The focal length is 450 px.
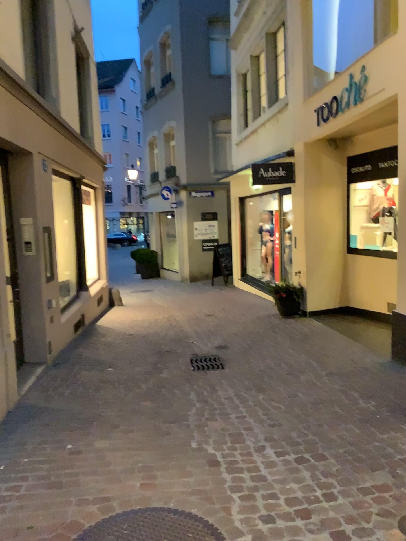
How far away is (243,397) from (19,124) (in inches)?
131

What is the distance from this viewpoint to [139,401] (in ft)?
12.5

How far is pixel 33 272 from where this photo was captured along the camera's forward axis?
4.19 m

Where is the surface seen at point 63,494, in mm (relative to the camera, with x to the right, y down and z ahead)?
(-747, 1240, 2420)

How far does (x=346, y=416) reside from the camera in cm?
336

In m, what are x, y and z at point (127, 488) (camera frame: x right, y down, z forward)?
(-0.41, 1.23, 2.47)

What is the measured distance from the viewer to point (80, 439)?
3090 millimetres

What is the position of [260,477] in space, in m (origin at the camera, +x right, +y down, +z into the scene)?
(0.33, 1.22, 2.56)

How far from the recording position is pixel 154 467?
2705 mm

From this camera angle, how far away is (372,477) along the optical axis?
2.51m

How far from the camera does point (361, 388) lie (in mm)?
3873

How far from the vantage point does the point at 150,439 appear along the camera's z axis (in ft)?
10.1

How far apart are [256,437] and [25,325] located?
7.70 feet

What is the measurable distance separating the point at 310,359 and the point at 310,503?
251cm

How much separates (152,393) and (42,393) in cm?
98

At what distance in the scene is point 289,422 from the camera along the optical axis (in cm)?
330
